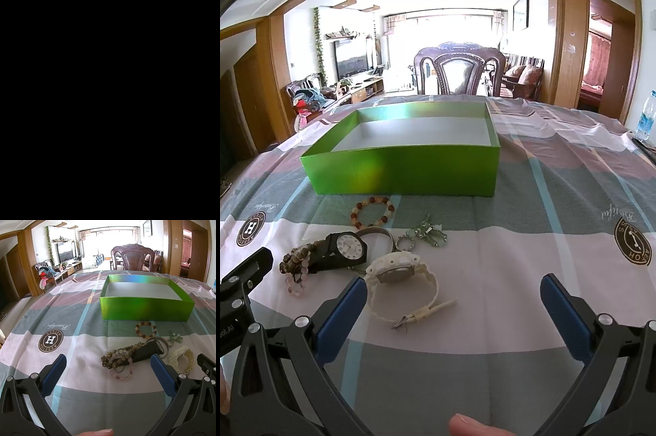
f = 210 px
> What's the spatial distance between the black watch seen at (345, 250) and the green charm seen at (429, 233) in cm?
9.3 cm.
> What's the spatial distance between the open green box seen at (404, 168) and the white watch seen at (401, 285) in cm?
13.7 cm.
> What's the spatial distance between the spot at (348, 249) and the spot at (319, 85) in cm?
407.5 cm.
